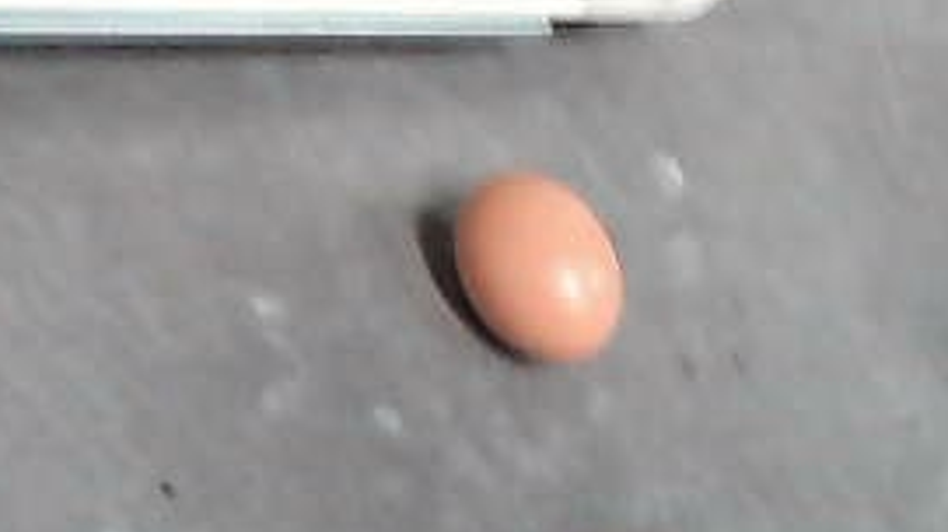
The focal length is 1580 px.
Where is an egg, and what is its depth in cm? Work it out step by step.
Position in the image: (536, 260)
Edge pixels: (538, 176), (538, 358)
Size in pixels = 358 − 176 = 182 px
True size ≈ 5.4 cm
Depth = focal length × true size ÷ size in pixels = 1580 × 5.4 ÷ 182 = 46.9 cm
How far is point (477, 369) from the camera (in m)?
0.456
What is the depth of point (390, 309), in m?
0.453
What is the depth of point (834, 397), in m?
0.532
